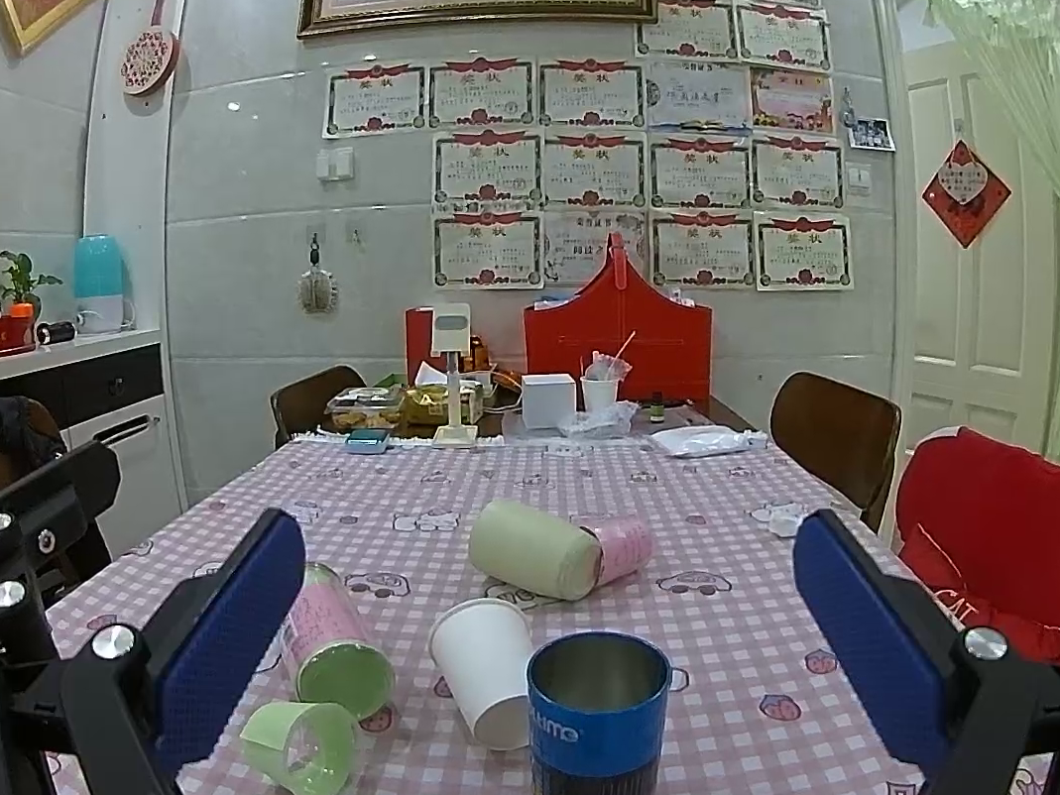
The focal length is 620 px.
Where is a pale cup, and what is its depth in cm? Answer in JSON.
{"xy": [533, 562], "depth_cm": 49.7}
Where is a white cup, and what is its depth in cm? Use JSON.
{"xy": [486, 670], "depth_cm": 33.0}
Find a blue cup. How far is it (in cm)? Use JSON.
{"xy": [596, 739], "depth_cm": 21.8}
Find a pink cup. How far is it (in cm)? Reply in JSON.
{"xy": [330, 641], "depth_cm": 33.0}
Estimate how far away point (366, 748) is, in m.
0.309
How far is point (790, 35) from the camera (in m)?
1.420
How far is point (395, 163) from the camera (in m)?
1.485
